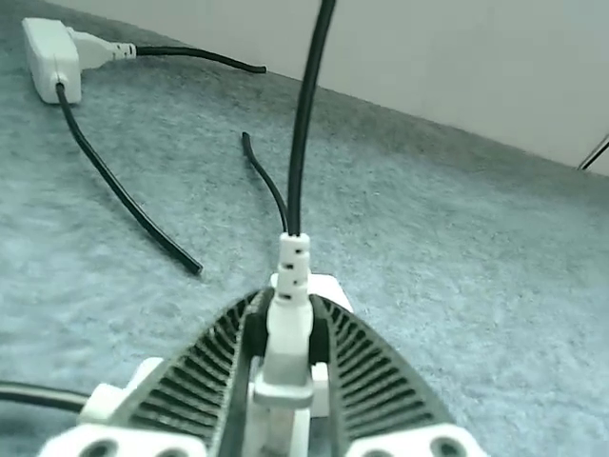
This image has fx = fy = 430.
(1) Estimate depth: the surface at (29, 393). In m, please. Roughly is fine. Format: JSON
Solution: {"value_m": 0.11}
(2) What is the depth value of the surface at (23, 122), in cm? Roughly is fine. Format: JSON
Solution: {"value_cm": 22}
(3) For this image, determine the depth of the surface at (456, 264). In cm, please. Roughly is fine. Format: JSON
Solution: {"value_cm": 25}
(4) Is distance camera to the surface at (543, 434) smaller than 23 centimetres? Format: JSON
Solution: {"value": true}
